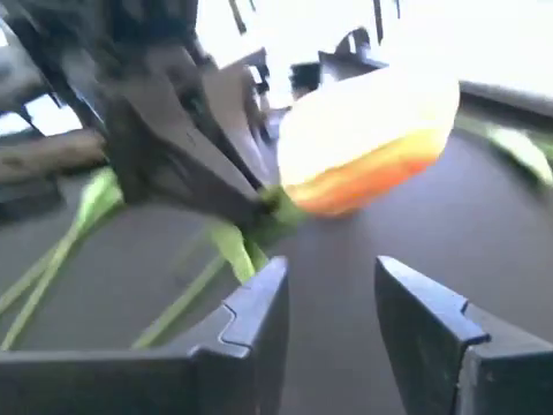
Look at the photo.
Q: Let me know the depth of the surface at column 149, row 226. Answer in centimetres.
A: 44.7
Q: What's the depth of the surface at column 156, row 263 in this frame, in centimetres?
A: 39.6
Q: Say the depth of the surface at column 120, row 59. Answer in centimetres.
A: 18.9
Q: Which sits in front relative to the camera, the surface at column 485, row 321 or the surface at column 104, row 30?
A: surface at column 485, row 321
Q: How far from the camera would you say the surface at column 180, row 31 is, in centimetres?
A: 19.3
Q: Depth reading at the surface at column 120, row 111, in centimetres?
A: 16.0
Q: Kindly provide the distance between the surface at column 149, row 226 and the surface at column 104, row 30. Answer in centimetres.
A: 28.6
